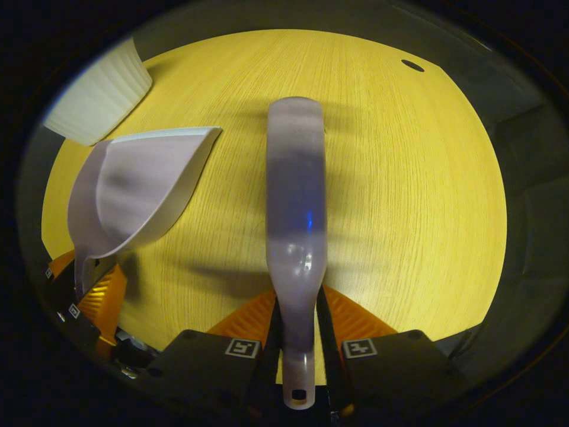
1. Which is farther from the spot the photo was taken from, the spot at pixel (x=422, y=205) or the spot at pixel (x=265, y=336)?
spot at pixel (x=422, y=205)
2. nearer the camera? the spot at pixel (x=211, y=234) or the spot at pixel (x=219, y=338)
spot at pixel (x=219, y=338)
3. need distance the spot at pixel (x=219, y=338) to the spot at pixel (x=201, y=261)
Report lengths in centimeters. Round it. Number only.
9
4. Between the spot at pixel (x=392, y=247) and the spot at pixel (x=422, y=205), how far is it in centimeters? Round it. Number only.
5
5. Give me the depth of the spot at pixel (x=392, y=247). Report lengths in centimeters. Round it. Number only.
13
